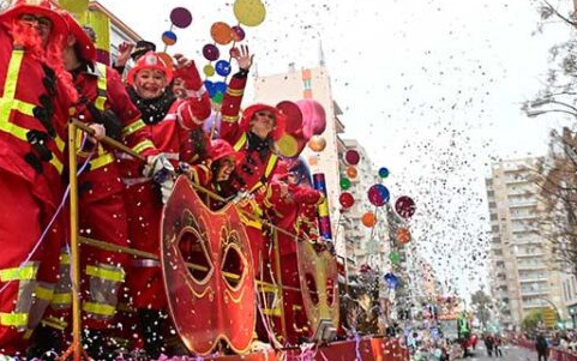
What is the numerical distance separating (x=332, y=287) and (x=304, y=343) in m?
1.24

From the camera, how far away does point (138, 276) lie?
375cm

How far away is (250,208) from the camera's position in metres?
5.32

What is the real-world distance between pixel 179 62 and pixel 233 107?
2.21ft

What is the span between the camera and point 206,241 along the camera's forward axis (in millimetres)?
3633

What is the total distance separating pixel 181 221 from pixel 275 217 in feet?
9.93

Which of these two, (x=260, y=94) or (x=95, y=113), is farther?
(x=260, y=94)

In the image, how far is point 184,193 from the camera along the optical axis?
338 centimetres

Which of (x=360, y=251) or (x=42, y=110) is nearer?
(x=42, y=110)

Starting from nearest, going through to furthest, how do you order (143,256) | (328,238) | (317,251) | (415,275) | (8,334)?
(8,334)
(143,256)
(317,251)
(328,238)
(415,275)

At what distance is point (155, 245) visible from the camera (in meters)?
3.92

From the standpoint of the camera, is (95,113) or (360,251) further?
(360,251)

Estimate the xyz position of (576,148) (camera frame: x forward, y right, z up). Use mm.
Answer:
(18902, 7916, 904)

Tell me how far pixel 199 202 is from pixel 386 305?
10400 mm

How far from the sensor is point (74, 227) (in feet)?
8.48

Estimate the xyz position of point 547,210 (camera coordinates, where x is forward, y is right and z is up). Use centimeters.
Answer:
(2682, 1010, -116)

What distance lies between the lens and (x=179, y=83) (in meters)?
5.75

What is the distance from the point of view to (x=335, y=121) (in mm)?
39051

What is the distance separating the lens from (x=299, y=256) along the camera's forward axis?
5.66 metres

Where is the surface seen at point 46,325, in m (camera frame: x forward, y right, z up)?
(3.12, -1.15, -0.69)

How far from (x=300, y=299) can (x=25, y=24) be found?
379cm

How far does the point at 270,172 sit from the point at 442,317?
33170 mm

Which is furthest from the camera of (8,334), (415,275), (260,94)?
(260,94)
